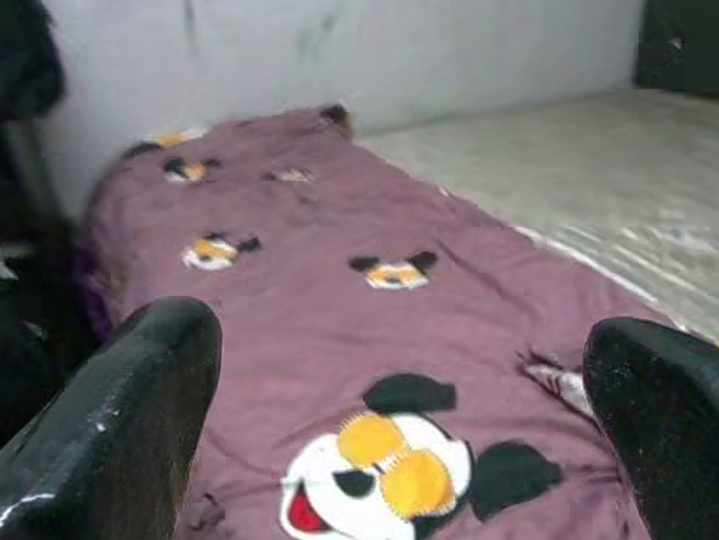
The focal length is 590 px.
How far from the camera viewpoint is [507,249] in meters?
0.93

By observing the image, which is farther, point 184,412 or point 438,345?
point 438,345

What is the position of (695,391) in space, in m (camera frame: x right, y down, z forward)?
(0.041, 0.015, 0.070)

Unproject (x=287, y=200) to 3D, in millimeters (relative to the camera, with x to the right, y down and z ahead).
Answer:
(-140, -135, 1155)

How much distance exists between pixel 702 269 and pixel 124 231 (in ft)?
3.27

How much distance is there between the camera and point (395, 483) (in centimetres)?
52.2

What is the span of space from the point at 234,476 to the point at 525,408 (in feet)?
0.98

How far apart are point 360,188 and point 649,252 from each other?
0.55 m

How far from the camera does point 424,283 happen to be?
0.86 meters

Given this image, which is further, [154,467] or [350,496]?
[350,496]

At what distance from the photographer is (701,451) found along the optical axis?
0.228ft

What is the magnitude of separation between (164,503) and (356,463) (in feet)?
1.62

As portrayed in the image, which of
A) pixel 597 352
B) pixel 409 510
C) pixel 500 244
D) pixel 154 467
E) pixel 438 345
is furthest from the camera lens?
pixel 500 244

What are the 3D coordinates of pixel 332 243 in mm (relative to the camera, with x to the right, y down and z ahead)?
(-46, -44, 991)

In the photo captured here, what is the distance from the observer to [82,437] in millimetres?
61

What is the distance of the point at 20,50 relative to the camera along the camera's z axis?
3.137ft

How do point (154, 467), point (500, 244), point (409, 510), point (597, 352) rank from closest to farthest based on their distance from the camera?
point (154, 467) → point (597, 352) → point (409, 510) → point (500, 244)

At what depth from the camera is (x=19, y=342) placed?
955mm

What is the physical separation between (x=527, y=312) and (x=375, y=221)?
37.9cm

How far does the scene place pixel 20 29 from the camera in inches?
37.52

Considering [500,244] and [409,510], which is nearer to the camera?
[409,510]

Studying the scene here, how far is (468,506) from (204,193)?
2.912 feet

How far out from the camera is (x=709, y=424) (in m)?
0.07
